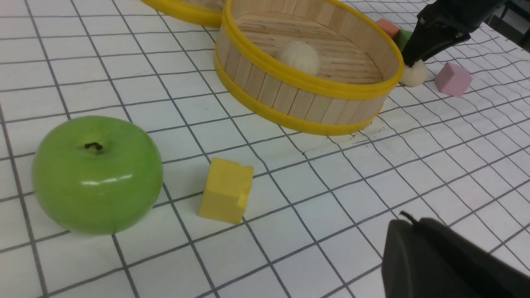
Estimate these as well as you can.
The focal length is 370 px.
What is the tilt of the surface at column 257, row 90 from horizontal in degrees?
88
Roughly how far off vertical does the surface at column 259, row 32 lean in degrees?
87
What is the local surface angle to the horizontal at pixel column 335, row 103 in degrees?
87
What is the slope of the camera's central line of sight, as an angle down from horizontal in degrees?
43
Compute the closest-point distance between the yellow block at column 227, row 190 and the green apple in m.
0.034
